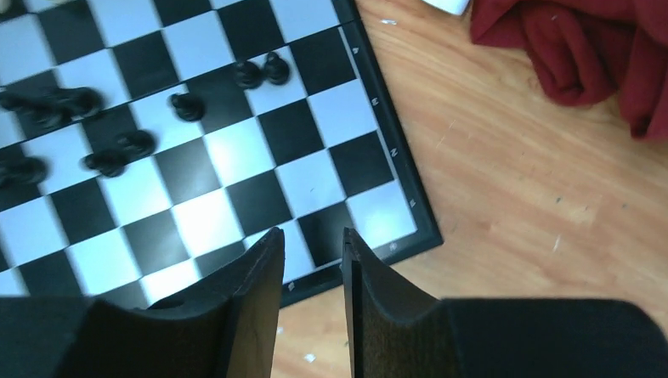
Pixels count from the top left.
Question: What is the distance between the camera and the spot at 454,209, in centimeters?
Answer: 23.4

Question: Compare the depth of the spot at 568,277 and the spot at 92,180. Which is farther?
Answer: spot at 568,277

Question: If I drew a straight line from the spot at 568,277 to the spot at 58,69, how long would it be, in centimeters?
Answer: 33.5

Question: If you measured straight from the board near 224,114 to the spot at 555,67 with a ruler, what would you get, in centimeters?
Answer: 19.6

